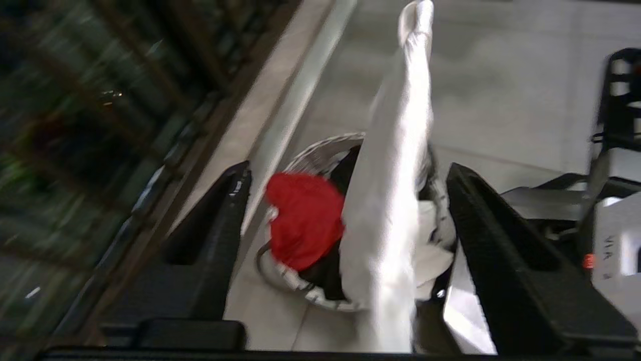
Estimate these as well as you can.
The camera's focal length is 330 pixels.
Query: Estimate, in the real 3D scene, the distance from the laundry basket at (302, 288) to the red cloth at (305, 220). Give it in cm. Reply in plain English.
Result: ~13.3cm
Query: The point at (570, 47) is how far from the camera, in cm? Reply in plain English.
Result: That's 116.9cm.
Query: What's the distance from my viewpoint to the laundry basket at (302, 288), in cm? Reply in plain English.
Result: Estimated at 63.6cm.
Query: what is distance of the red cloth at (305, 220) to the camera
Give it in cm. Reply in plain English.
Result: About 64.8cm from the camera.
Query: closest to cam between the point at (153, 139) and the point at (602, 25)? Reply in plain English.
Result: Pretty sure it's the point at (153, 139).
Query: the point at (362, 98) or the point at (531, 152) nearer to camera
Reply in plain English.
Result: the point at (531, 152)
Query: Is the gap between the camera and the point at (86, 256) smaller than 100cm?
Result: Yes
Query: At what distance from the camera does the point at (466, 327) appear, in cm? Reply in plain English.
Result: Roughly 62.2cm from the viewpoint.
